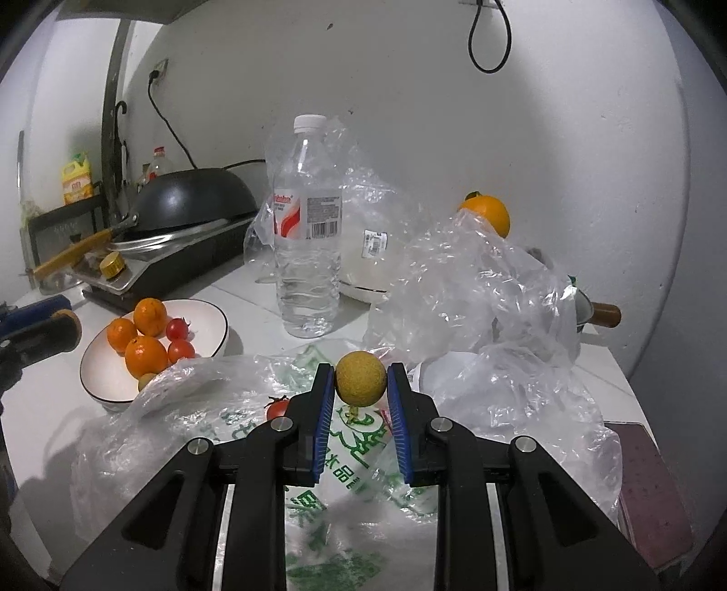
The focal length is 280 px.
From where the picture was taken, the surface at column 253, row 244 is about 39 cm away.
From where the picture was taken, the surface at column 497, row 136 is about 42 cm away.
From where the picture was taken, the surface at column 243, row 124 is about 56 cm away.
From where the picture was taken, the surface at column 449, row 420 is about 8 cm away.
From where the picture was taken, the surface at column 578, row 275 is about 47 cm away.
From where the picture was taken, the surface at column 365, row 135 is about 50 cm away.
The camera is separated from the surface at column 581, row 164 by 38 cm.
